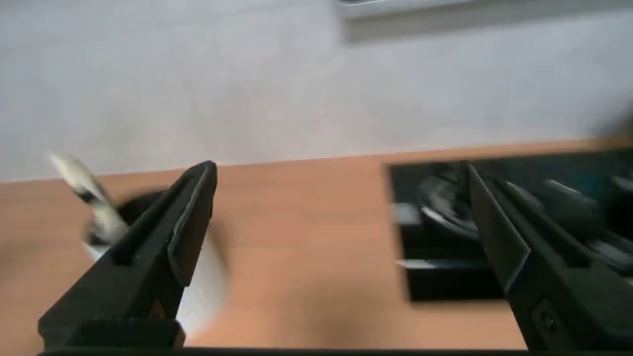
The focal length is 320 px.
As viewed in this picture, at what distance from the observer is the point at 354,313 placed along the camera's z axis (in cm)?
48.3

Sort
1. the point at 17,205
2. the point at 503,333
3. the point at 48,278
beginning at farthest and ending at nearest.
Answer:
1. the point at 17,205
2. the point at 48,278
3. the point at 503,333

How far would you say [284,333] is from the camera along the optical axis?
18.55 inches

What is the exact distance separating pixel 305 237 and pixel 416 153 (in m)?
0.359

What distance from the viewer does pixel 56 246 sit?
0.687 m

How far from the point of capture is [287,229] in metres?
0.645

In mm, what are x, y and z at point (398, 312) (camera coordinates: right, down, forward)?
(126, 204, 478)

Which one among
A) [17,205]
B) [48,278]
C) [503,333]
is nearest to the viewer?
[503,333]

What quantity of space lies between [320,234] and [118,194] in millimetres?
574

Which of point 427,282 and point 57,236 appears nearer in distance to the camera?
point 427,282

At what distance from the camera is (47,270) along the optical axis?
63.2cm

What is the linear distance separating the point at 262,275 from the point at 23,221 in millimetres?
667

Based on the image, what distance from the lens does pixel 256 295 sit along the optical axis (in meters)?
0.528

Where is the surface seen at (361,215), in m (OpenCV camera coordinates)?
(0.096, 0.077, 0.654)

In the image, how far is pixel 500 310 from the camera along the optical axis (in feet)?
1.524

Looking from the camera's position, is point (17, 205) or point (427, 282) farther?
point (17, 205)

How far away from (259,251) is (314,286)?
0.440 ft

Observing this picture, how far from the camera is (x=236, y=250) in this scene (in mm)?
614

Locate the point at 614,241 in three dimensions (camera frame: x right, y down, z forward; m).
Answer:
(0.500, 0.108, 0.526)

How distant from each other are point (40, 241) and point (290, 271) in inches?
23.22

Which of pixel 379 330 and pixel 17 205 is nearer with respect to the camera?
pixel 379 330

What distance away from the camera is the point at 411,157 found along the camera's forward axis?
780 mm

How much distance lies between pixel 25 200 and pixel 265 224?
2.347ft
